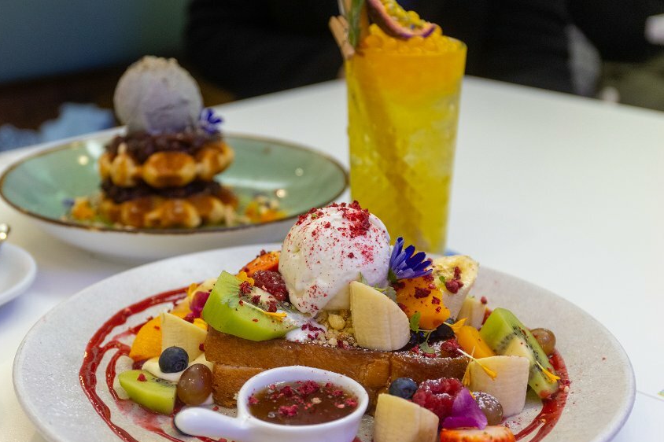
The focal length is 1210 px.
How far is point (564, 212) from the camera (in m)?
0.830
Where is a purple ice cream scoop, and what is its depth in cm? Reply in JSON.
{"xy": [157, 97], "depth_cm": 78.0}
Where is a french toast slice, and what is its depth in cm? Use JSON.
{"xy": [317, 356], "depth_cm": 57.4}
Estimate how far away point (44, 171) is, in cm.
82.7
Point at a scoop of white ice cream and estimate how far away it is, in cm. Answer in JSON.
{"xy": [333, 256], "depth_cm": 57.2}
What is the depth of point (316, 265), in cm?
57.4
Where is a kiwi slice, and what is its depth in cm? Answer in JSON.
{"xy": [245, 311], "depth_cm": 57.1}
